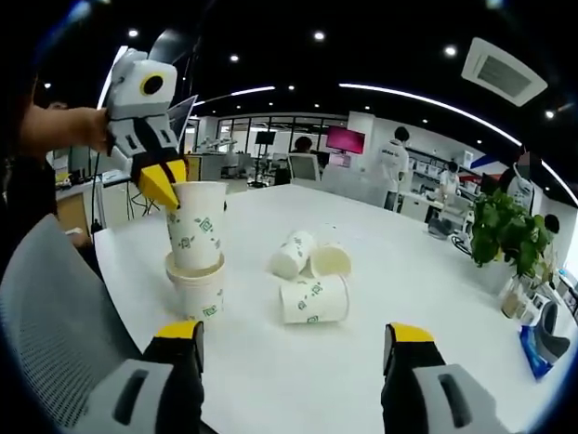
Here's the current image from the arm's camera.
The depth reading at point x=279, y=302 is 28.3 cm.
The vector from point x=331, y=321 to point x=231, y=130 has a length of 594.9 cm.
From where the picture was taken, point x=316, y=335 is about 22.7 cm away.
